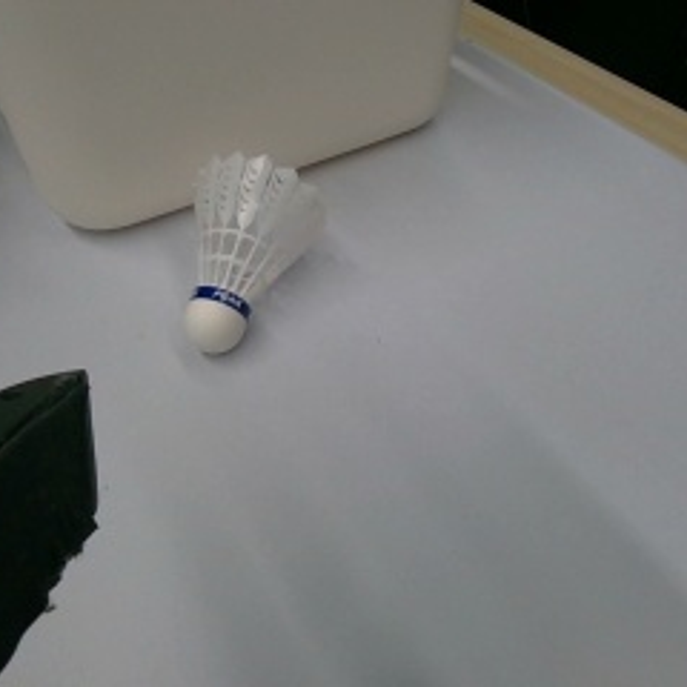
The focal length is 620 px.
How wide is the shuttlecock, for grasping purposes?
approx. 4.3cm
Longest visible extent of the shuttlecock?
approx. 7.6cm
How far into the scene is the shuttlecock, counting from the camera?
approx. 26.1cm
